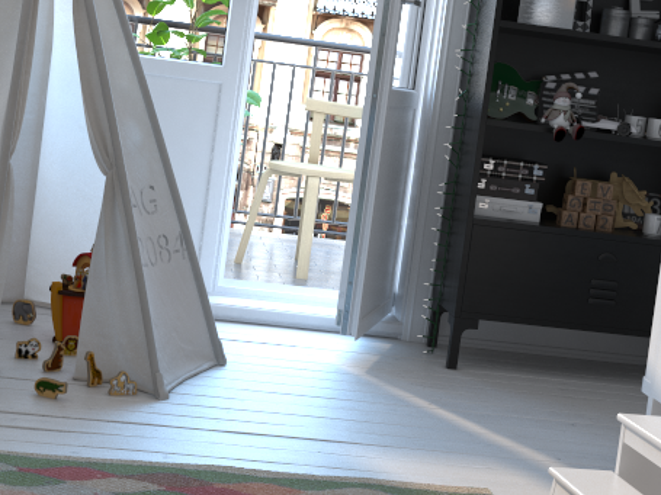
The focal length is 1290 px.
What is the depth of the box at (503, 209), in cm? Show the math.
Edge pixels: (474, 205), (541, 213)
True span: about 21.3 cm
Span in pixels = sqrt((541 - 474)^2 + (213 - 205)^2) = 67 px
Depth = focal length * true span / span in pixels = 1290 * 21.3 / 67 = 410.1 cm
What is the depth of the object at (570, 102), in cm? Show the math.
Edge pixels: (574, 71), (575, 137)
True span: about 21.3 cm
Span in pixels = sqrt((575 - 574)^2 + (137 - 71)^2) = 66 px
Depth = focal length * true span / span in pixels = 1290 * 21.3 / 66 = 416.3 cm
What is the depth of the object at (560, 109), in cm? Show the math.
Edge pixels: (560, 85), (580, 138)
True span: about 17.2 cm
Span in pixels = sqrt((580 - 560)^2 + (138 - 85)^2) = 57 px
Depth = focal length * true span / span in pixels = 1290 * 17.2 / 57 = 389.3 cm
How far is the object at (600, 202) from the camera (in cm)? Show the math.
Edge pixels: (546, 211), (656, 205)
True span: about 35.9 cm
Span in pixels = sqrt((656 - 546)^2 + (211 - 205)^2) = 110 px
Depth = focal length * true span / span in pixels = 1290 * 35.9 / 110 = 421.0 cm
